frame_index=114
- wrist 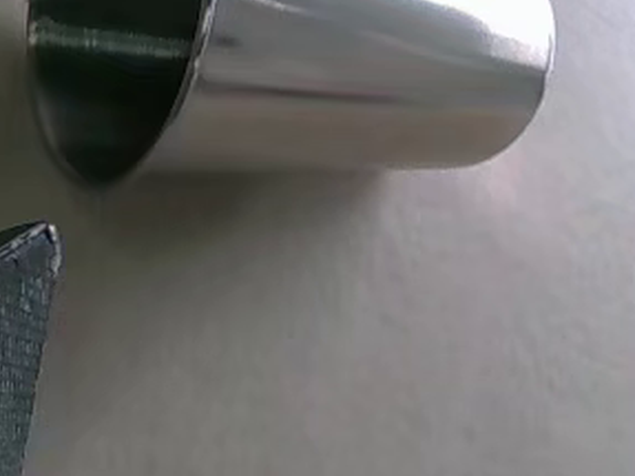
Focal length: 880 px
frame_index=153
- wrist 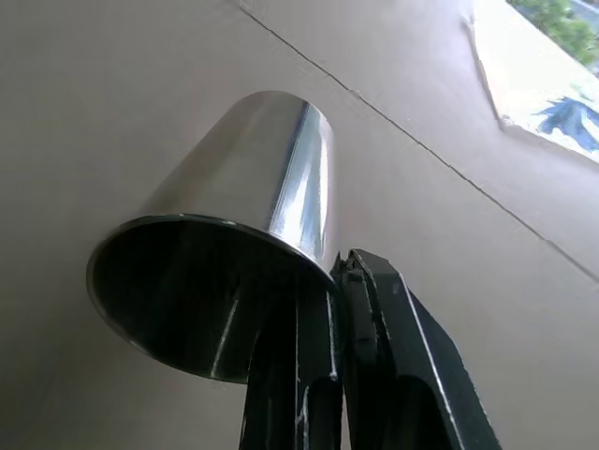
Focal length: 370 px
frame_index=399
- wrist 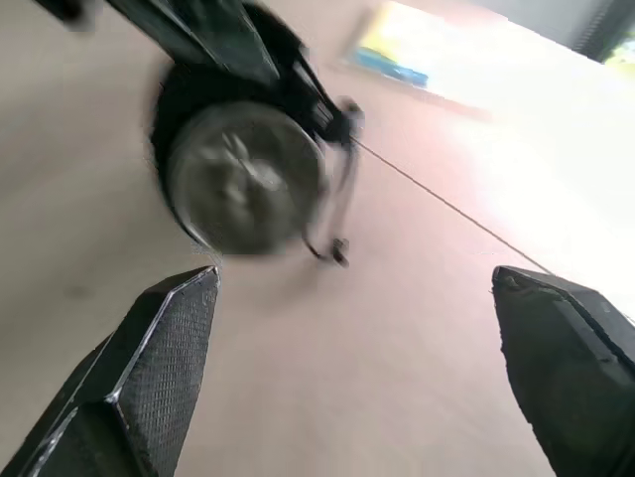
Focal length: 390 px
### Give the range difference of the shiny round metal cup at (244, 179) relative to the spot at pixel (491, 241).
Something like -12.6 cm.

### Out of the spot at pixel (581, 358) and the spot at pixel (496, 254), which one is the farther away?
The spot at pixel (496, 254) is further away.

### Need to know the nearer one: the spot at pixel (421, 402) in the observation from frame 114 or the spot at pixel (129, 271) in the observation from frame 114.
The spot at pixel (129, 271) in the observation from frame 114 is nearer.

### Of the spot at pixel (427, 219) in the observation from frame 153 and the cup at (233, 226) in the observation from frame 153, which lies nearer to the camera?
Going with the cup at (233, 226) in the observation from frame 153.

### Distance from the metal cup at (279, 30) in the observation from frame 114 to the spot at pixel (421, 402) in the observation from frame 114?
Around 7.8 cm.

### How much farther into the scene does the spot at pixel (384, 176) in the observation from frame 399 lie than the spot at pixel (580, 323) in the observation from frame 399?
20.5 cm farther.

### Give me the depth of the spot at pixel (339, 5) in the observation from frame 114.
The camera is 13.2 cm from the spot at pixel (339, 5) in the observation from frame 114.

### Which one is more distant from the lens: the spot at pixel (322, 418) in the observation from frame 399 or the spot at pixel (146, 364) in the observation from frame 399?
It's the spot at pixel (322, 418) in the observation from frame 399.

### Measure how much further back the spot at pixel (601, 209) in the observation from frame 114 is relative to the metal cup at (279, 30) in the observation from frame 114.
Roughly 9.5 cm farther from the camera.

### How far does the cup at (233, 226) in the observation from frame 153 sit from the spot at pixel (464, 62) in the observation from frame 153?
Straight line: 37.2 cm.

